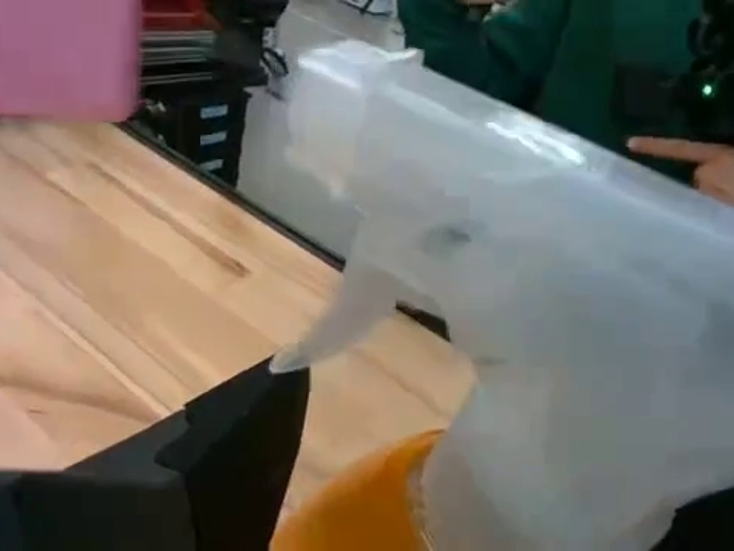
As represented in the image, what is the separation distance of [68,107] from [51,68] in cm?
1.3

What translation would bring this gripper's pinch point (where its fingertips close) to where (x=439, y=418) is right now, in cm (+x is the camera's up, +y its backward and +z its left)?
(-8.3, -24.6, -3.5)

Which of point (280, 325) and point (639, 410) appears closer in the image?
point (639, 410)

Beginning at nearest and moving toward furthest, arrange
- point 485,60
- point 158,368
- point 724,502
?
point 724,502 < point 158,368 < point 485,60

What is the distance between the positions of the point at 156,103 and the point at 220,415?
0.669m

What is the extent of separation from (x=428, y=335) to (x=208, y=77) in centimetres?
50.7

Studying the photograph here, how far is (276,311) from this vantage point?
0.401 meters

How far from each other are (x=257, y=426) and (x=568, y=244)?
5.4 cm

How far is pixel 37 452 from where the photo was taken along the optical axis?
27.0 centimetres

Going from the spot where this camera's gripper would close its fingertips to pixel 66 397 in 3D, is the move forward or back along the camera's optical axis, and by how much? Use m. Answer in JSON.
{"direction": "forward", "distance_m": 0.190}

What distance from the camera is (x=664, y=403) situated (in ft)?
0.212

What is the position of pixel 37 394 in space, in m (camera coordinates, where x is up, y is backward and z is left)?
(-0.068, -0.296, 0.190)

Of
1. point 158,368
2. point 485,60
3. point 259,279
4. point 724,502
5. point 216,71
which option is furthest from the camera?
point 216,71

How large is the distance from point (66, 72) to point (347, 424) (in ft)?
0.813

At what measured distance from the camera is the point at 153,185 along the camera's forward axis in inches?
19.53

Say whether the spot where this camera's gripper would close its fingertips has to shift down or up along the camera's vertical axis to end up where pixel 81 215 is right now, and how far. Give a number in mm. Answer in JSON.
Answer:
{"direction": "up", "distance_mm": 71}

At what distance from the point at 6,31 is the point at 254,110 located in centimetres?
66.0

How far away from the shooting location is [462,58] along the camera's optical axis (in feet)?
1.841

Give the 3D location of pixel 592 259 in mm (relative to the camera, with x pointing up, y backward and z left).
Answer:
(2, -67, -31)

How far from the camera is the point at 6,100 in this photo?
0.534ft

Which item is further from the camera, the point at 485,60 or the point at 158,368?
the point at 485,60

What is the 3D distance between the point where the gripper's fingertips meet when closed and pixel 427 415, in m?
0.260

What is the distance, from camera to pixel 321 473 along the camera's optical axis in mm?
299

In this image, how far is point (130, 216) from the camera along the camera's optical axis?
0.450m

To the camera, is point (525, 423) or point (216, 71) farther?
point (216, 71)

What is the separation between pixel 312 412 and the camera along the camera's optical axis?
0.332 meters

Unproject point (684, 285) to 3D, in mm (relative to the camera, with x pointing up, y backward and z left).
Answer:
(-1, -62, -41)
